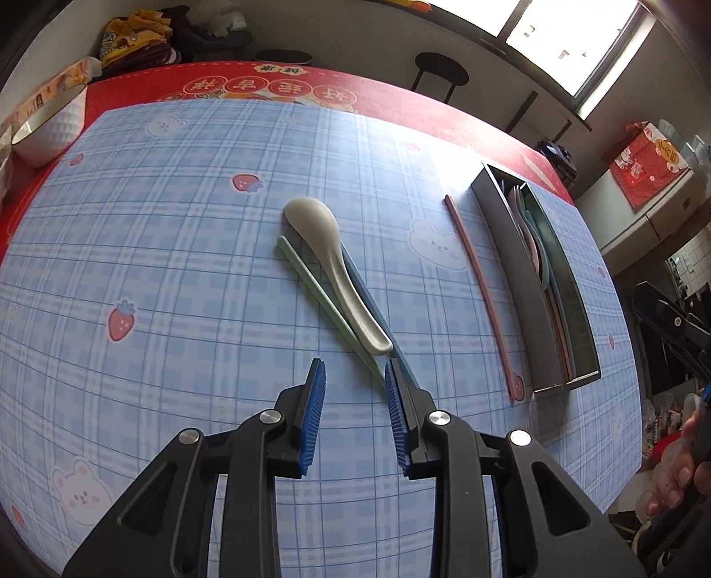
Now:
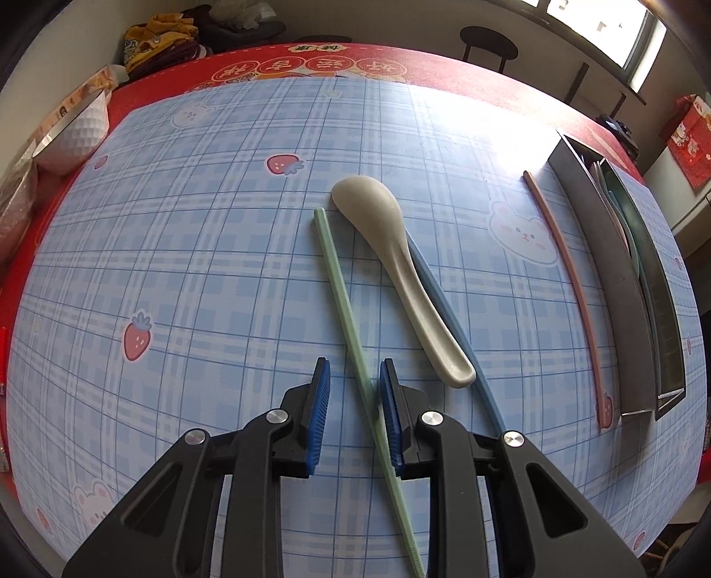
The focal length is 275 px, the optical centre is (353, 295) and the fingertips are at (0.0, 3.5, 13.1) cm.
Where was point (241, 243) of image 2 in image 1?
[212, 246]
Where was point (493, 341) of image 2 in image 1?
[408, 326]
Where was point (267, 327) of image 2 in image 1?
[234, 312]
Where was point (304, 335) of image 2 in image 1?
[263, 318]
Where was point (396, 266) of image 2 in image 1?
[332, 269]
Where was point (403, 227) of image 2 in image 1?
[339, 239]
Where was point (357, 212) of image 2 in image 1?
[304, 226]
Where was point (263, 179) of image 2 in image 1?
[229, 194]
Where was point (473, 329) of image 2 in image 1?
[391, 316]
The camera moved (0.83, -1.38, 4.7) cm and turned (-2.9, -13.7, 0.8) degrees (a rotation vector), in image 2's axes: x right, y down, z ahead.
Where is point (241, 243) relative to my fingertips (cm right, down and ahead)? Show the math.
Same point in image 1: (212, 246)
Lens distortion: too large to triangulate
Depth ≈ 15.6 cm
Right of the camera ≈ -6.9 cm
Down from the camera ≈ -3.2 cm
From the fingertips = (right, down, depth) − fingertips = (-6.9, -3.2, 15.6) − (0.0, 3.5, 13.1) = (-6.9, -6.7, 2.5) cm
Would the fingertips close on that exact spot? no
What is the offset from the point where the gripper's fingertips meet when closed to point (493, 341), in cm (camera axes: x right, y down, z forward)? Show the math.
Same point in image 1: (408, 326)
Lens distortion: too large to triangulate
Depth ≈ 14.0 cm
Right of the camera ≈ 7.9 cm
Down from the camera ≈ 2.6 cm
From the fingertips = (right, down, depth) − fingertips = (7.9, 2.6, 14.0) − (0.0, 3.5, 13.1) = (7.9, -0.9, 0.9) cm
Would the fingertips close on that exact spot? no
